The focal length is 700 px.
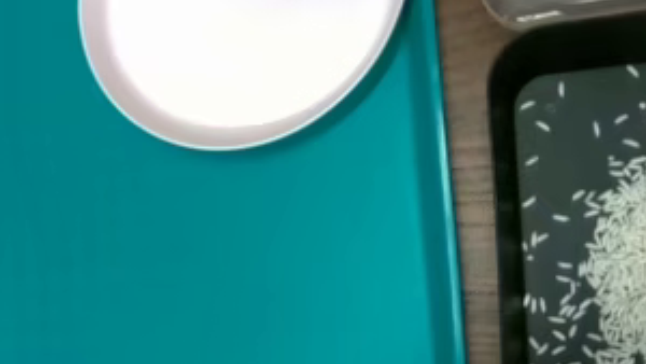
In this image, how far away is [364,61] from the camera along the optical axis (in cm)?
35.1

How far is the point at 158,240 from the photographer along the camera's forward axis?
0.38 m

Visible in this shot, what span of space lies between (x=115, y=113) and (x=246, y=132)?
9.1 cm

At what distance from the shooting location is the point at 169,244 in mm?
380

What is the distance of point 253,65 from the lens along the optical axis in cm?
37.5

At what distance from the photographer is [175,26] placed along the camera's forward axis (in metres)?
0.39

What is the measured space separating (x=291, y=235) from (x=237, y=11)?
0.411ft

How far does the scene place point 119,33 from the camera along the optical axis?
394 mm

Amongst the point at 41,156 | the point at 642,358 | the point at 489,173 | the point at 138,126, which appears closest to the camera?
the point at 642,358

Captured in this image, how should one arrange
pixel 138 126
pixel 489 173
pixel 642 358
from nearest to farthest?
pixel 642 358, pixel 489 173, pixel 138 126

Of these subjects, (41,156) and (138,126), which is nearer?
(138,126)

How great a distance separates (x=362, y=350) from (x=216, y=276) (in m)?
0.09

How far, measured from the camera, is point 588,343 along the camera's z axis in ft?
1.04

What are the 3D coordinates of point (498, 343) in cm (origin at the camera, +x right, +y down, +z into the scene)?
(8.1, 7.5, 32.9)

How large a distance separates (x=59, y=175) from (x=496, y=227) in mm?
250

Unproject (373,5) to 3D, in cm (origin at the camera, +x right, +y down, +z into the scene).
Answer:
(2.4, -8.8, 36.0)

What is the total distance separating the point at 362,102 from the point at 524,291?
0.12 metres

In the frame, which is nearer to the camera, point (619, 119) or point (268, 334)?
point (619, 119)

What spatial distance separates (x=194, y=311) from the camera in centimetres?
37.1

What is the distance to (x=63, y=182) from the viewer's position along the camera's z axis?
0.41 m

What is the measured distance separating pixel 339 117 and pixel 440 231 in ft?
0.26

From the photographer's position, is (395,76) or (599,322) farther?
(395,76)

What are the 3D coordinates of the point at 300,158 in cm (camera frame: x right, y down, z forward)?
(-1.3, -1.2, 36.7)
